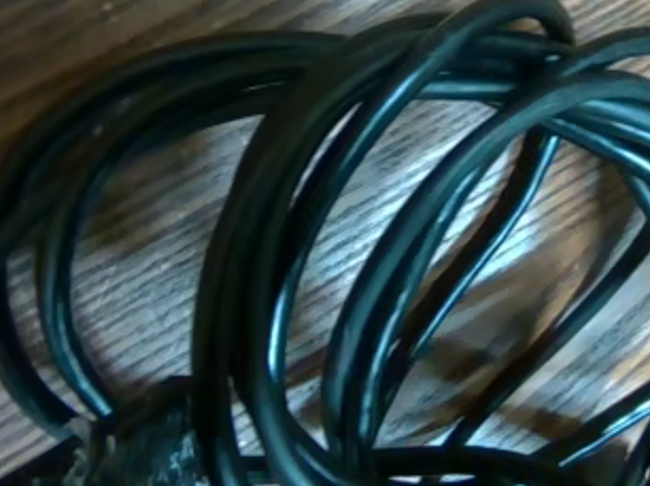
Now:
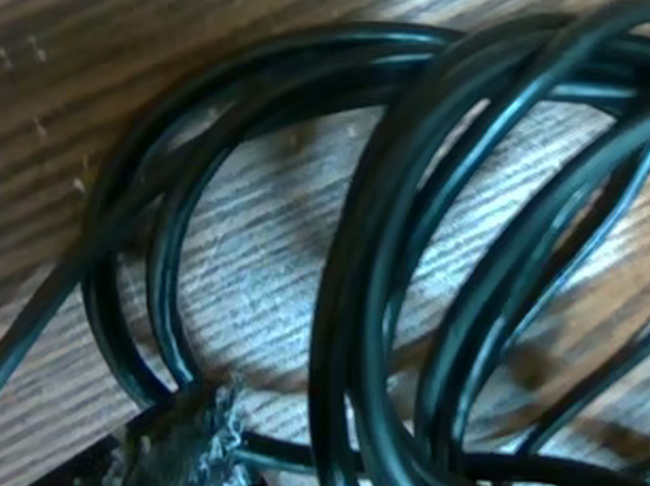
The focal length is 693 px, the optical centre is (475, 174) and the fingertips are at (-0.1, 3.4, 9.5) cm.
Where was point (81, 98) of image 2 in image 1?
out of view
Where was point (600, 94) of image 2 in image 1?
[479, 90]
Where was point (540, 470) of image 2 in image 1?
[451, 462]
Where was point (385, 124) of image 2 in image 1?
[266, 132]
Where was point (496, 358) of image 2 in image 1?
[406, 355]
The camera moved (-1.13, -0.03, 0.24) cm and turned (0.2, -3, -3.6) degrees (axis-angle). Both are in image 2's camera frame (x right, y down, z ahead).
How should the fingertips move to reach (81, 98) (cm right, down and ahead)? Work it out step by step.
In image 1: out of view, so can't triangulate
Depth ≈ 10.0 cm
Right of the camera = (x - centre x) × depth / focal length = (81 - 475) × 10.0 / 693 = -5.7 cm
Down from the camera = (y - centre y) × depth / focal length = (98 - 174) × 10.0 / 693 = -1.1 cm
From the fingertips = (right, down, depth) - fingertips = (-5.7, -1.1, 10.0) - (-0.1, 3.4, 9.5) = (-5.6, -4.5, 0.5) cm
Between the fingers? no
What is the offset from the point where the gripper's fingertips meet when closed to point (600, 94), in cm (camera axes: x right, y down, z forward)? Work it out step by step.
In image 1: (479, 90)
Lens distortion: small
Corrected for the turn = (479, 90) rotated by (-0.2, 3, 3.6) degrees = (521, 94)
Disparity in x = 521 - 600 = -79 px
Pixels from centre = 521 - 475 = 46 px
Depth = (focal length × move right - pixels from centre × move ahead) / disparity = (693 × (-1.13) - 46 × 0.24) / (-79) = (-783.09 - 11.04) / (-79) = -794.13 / (-79) = 10.1 cm
Right of the camera = (x - centre x) × depth / focal length = (600 - 475) × 10.1 / 693 = 1.8 cm
Down from the camera = (y - centre y) × depth / focal length = (94 - 174) × 10.1 / 693 = -1.2 cm
From the fingertips = (right, down, depth) - fingertips = (1.8, -1.2, 10.1) - (-0.1, 3.4, 9.5) = (1.9, -4.6, 0.6) cm
Between the fingers? no
